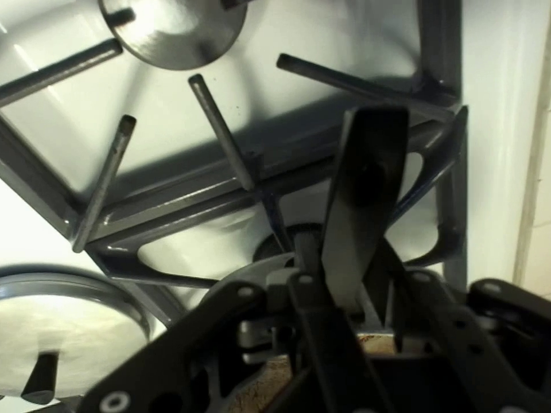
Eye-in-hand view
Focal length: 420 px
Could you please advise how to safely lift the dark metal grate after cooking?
Let it cool first.
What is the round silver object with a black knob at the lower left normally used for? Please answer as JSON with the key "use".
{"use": "covering a pot or pan"}
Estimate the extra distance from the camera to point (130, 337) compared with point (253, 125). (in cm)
6.7 cm
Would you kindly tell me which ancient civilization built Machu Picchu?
The Inca
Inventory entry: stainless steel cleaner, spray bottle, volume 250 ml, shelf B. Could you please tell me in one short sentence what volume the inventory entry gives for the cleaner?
The volume listed is 250 ml.
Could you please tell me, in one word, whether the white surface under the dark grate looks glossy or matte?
Glossy
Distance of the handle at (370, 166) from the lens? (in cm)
12.7 cm
